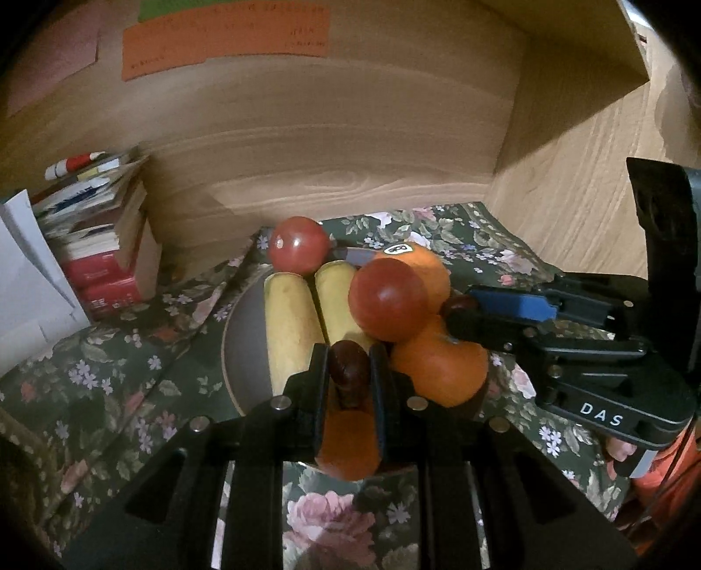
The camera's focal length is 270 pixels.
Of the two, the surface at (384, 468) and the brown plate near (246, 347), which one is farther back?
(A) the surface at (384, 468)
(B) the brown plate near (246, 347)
B

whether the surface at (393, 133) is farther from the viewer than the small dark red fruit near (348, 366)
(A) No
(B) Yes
B

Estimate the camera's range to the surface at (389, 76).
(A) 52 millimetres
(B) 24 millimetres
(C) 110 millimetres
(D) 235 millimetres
D

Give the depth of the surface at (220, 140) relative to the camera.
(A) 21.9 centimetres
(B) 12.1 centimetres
A

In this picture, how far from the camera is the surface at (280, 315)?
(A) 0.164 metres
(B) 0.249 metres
A

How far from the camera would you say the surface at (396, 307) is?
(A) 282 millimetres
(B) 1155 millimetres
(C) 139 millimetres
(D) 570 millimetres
C

